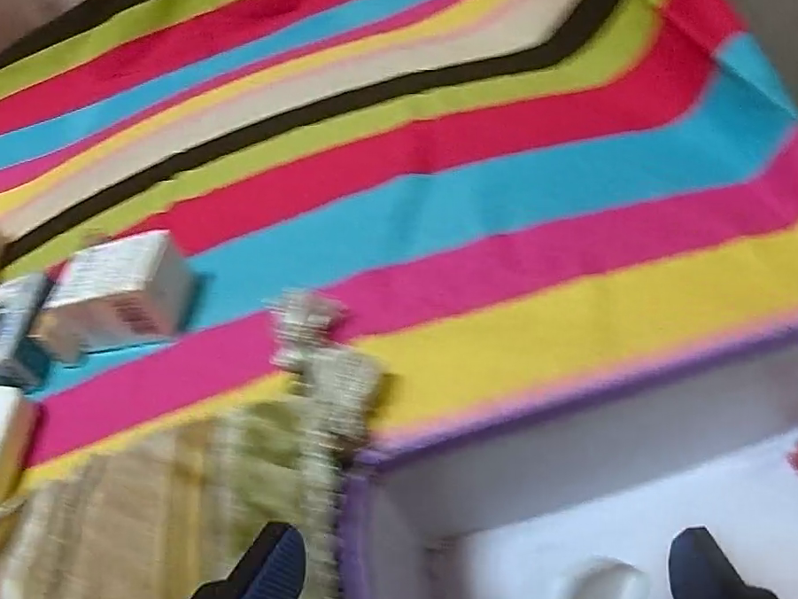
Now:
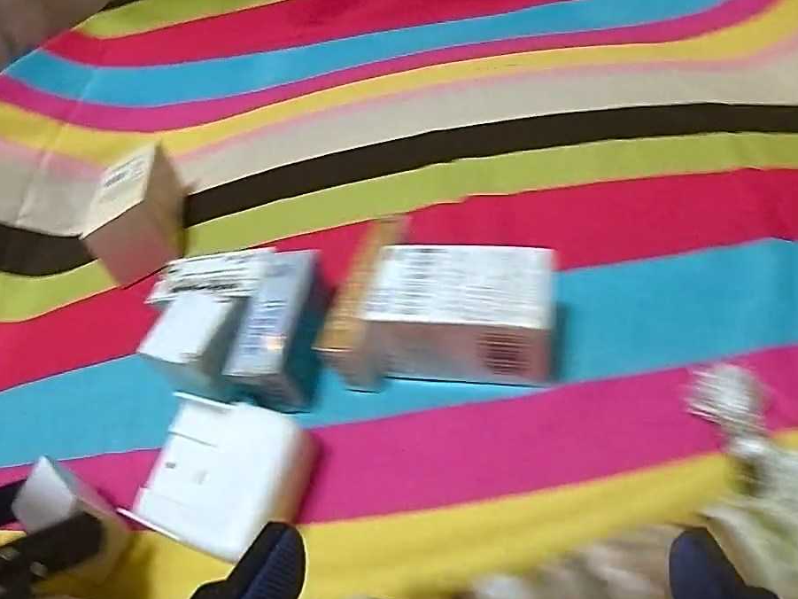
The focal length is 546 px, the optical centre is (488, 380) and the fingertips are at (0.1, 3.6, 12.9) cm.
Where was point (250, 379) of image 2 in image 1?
out of view
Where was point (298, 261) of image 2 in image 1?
[35, 279]
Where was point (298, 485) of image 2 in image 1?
[22, 440]
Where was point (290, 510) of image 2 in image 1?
[17, 460]
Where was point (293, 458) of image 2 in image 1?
[15, 419]
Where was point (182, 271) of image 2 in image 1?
out of view
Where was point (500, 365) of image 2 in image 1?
[137, 326]
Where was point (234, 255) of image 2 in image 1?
[11, 283]
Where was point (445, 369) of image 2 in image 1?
[112, 338]
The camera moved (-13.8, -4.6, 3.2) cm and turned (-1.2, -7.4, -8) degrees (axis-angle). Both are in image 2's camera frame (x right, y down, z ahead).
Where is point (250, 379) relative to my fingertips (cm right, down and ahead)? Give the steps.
Same point in image 1: out of view, so can't triangulate
Depth by eye ≈ 20.3 cm
Right of the camera ≈ -9.5 cm
Down from the camera ≈ 0.0 cm
From the fingertips = (right, down, depth) - fingertips = (-9.5, 0.0, 20.3) - (0.1, 3.6, 12.9) = (-9.6, -3.6, 7.4) cm
Between the fingers? no
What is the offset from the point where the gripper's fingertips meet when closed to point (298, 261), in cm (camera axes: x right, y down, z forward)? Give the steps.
Same point in image 1: (35, 279)
Lens distortion: too large to triangulate
Depth by eye ≈ 23.2 cm
Right of the camera ≈ -8.6 cm
Down from the camera ≈ -5.3 cm
From the fingertips = (right, down, depth) - fingertips = (-8.6, -5.3, 23.2) - (0.1, 3.6, 12.9) = (-8.7, -8.9, 10.3) cm
Between the fingers? no
